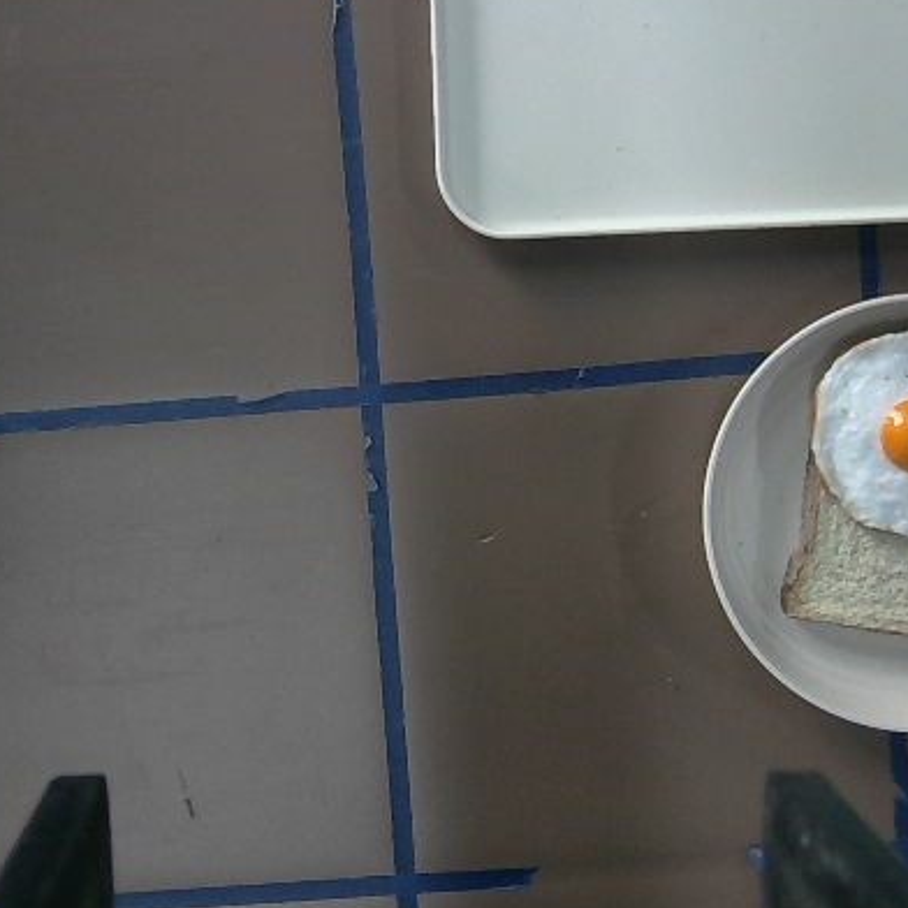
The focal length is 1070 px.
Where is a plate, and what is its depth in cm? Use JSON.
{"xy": [881, 679], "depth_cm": 50.2}
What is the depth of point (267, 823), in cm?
52.4
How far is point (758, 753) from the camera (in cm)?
51.5
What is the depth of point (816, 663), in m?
0.502
